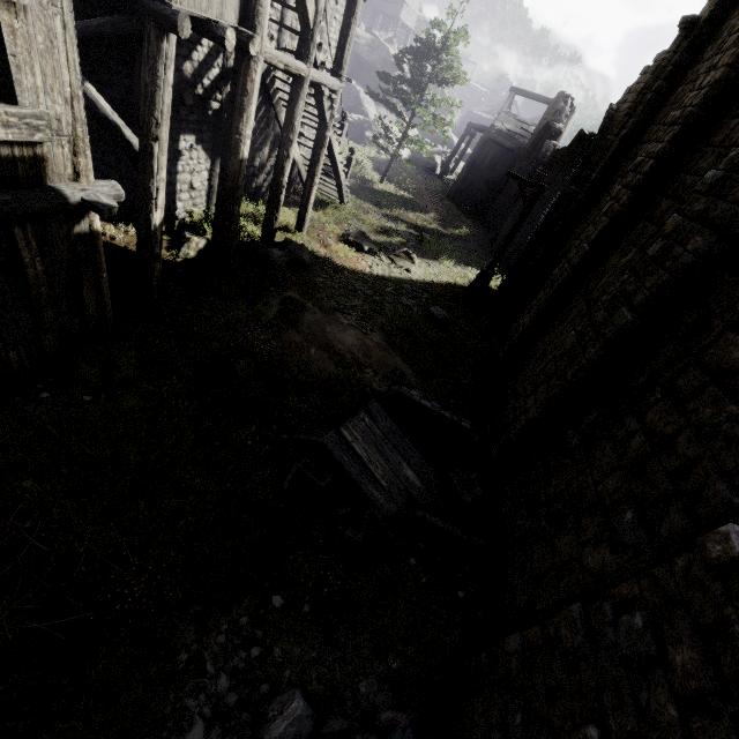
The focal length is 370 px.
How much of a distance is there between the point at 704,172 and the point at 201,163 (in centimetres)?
1163

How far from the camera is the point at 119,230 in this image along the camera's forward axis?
9328 mm

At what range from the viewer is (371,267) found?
14.3 m

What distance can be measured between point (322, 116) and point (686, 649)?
13631 mm

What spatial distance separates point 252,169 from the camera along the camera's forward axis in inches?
508

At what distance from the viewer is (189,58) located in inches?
338

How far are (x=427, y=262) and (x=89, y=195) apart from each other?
13.8 m

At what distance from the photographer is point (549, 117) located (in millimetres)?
22500

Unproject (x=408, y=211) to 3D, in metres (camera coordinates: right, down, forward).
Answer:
(2.25, -9.17, 21.50)

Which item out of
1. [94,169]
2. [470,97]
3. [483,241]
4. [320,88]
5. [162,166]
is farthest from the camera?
[470,97]

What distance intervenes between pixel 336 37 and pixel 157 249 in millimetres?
12379

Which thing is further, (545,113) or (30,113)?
(545,113)

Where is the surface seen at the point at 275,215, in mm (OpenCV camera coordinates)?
(-2827, -4631, 11102)

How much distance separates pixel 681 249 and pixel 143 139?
8541 millimetres

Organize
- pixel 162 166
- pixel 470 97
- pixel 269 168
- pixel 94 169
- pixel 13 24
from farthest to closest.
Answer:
pixel 470 97 → pixel 269 168 → pixel 94 169 → pixel 162 166 → pixel 13 24

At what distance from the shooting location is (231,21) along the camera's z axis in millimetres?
6688

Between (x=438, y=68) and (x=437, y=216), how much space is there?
296 inches

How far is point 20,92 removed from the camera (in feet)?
13.0

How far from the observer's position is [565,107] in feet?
69.9

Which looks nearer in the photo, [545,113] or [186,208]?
[186,208]

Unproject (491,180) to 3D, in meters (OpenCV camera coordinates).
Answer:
(9.04, -14.00, 27.41)

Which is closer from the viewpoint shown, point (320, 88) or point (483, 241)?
point (320, 88)

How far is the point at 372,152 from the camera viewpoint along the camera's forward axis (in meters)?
28.0
